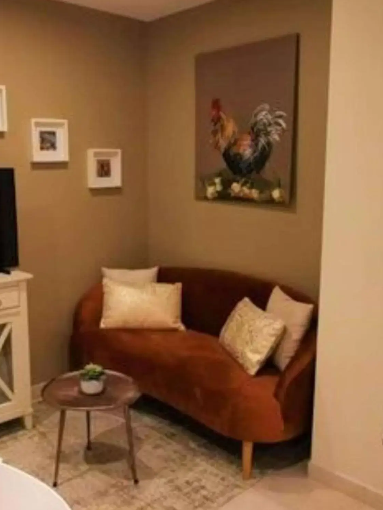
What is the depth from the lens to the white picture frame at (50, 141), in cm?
334.8
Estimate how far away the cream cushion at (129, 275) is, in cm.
360.7
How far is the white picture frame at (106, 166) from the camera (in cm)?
365.8
